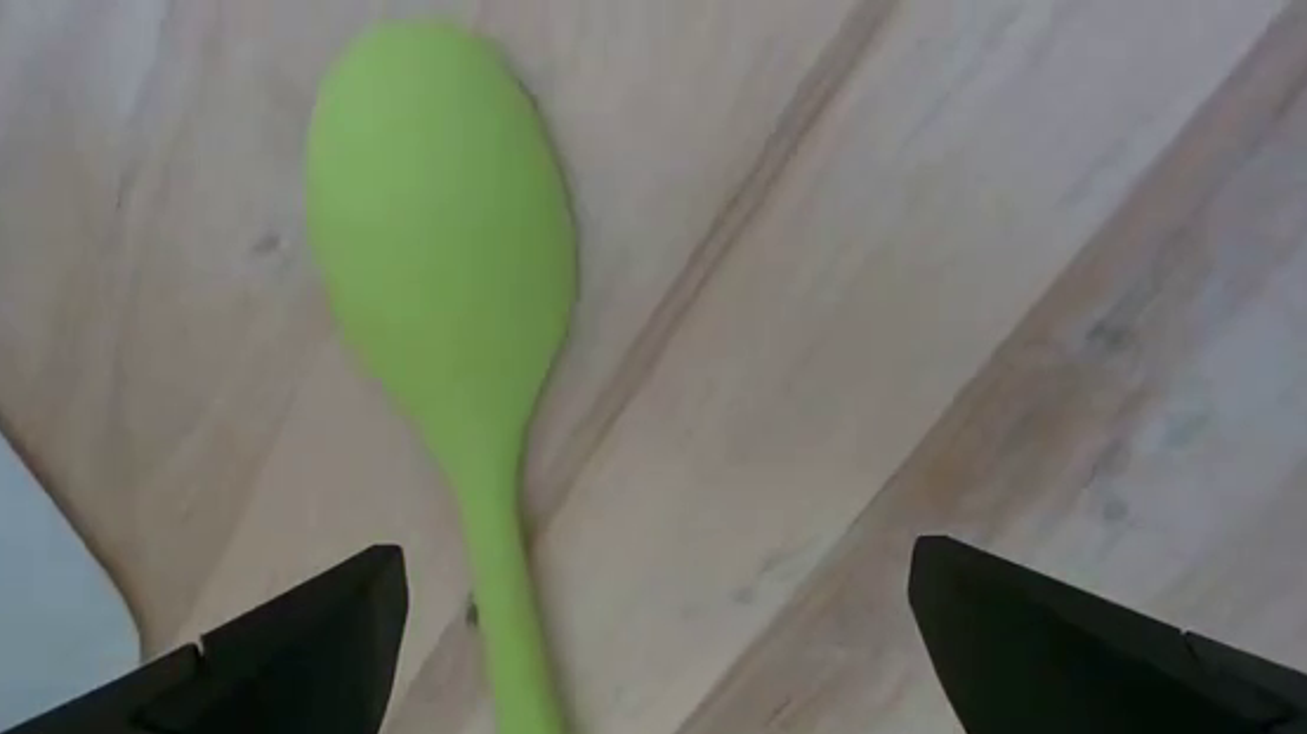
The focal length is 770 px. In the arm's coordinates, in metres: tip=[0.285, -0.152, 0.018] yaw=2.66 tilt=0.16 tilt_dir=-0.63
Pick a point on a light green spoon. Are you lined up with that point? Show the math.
Light green spoon: at (442, 234)
Spot straight below the gripper: (663, 495)
Offset right in the picture ≈ -0.035 m
Offset up in the picture ≈ 0.045 m
Picture right, in the arm's axes = (cos(yaw), sin(yaw)) = (cos(2.66), sin(2.66)) = (-0.886, 0.463)
Picture up, in the arm's axes = (-sin(yaw), cos(yaw)) = (-0.463, -0.886)
Move = offset right × picture right + offset up × picture up = -0.035 × (-0.886, 0.463) + 0.045 × (-0.463, -0.886) = (0.010, -0.056) m
New position = tip + move = (0.285, -0.152) + (0.010, -0.056) = (0.295, -0.208) m
Length of the move = √(0.010² + (-0.056)²) = 0.057 m
Lined up (within 0.02 m)? 0.057 ≥ 0.02, so no
